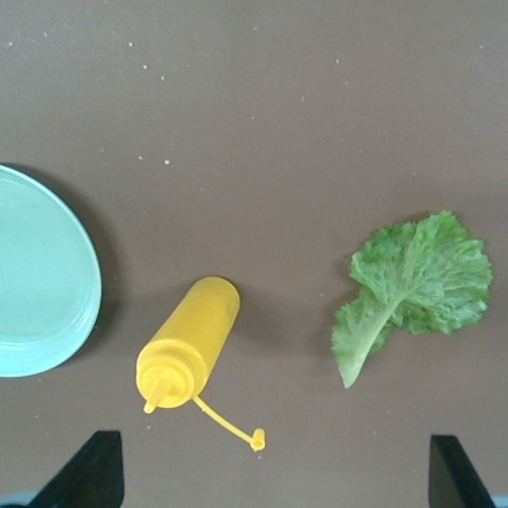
Q1. If the picture were rotated 90 degrees to the left, would the yellow squeeze bottle at (x=179, y=361) sit below or above the lettuce leaf?
A1. below

Q2. If a cover slid in from the right edge of the image, would the yellow squeeze bottle at (x=179, y=361) be hidden before or after the lettuce leaf?
A2. after

Q3. After turning the picture upside down, would the yellow squeeze bottle at (x=179, y=361) end up nearer the top edge than the lettuce leaf?
A3. yes

